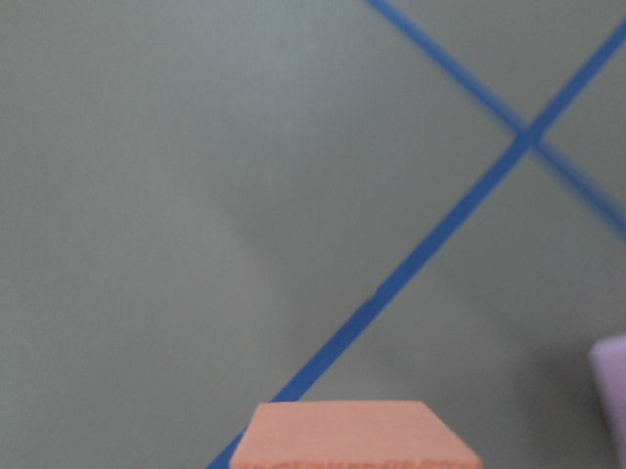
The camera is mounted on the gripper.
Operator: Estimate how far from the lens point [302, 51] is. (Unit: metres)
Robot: About 0.269 metres.
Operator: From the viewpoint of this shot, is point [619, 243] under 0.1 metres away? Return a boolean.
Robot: False
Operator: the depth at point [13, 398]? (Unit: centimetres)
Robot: About 22.3 centimetres.
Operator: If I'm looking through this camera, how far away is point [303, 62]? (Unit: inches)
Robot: About 10.5 inches.
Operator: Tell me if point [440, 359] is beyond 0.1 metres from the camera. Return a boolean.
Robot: True
